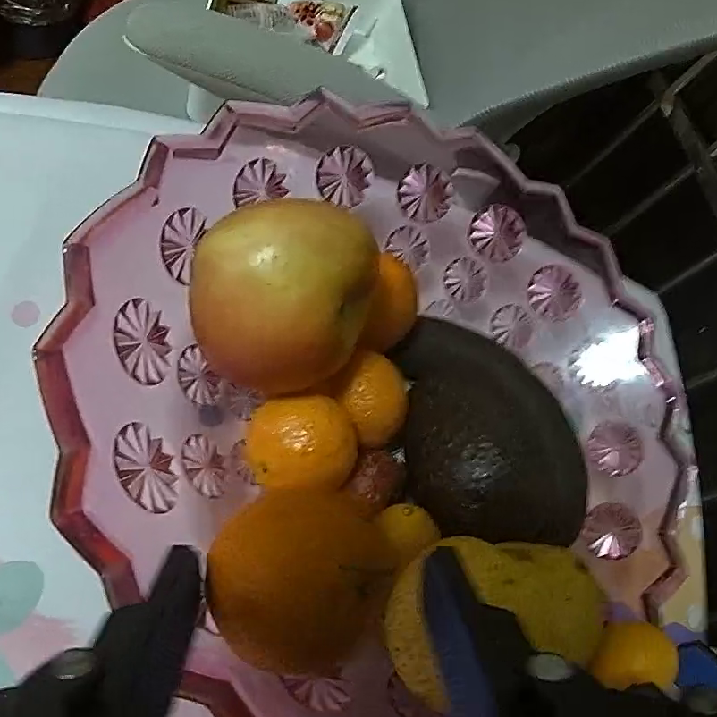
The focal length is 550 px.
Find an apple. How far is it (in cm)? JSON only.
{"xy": [285, 274], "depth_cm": 15.3}
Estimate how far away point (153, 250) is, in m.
0.175
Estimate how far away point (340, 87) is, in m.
0.285
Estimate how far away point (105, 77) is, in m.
0.504
